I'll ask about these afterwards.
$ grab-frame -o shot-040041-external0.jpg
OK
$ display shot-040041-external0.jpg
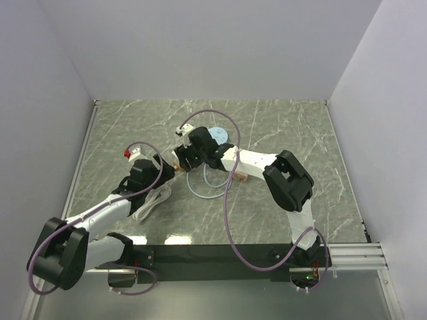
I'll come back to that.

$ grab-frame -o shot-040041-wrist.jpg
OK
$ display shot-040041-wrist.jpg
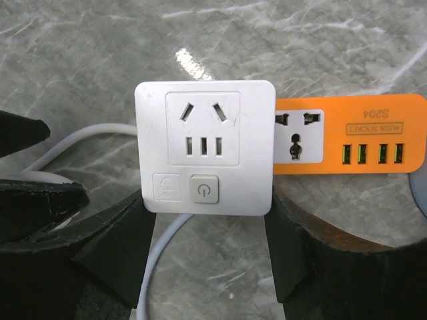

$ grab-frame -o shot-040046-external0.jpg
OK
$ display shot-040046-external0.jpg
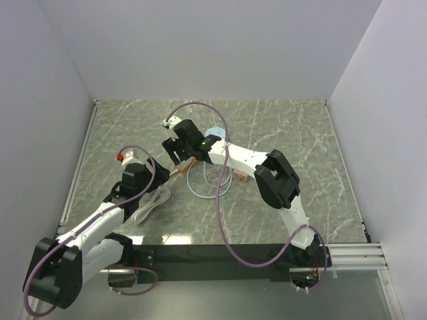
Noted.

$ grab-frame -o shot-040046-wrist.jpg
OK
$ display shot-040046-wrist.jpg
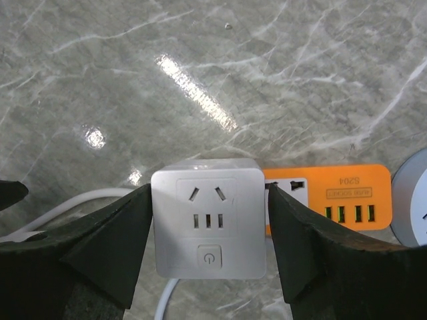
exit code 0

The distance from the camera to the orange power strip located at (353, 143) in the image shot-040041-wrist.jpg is 6.4 inches.
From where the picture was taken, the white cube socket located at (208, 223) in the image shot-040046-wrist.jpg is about 5.4 inches away.
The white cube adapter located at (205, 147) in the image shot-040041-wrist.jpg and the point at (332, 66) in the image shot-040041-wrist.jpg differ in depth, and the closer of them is the white cube adapter located at (205, 147) in the image shot-040041-wrist.jpg.
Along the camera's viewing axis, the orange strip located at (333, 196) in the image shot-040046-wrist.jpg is 7.6 inches out.
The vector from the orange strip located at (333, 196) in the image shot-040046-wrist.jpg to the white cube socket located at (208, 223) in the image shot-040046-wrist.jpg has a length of 4.2 inches.
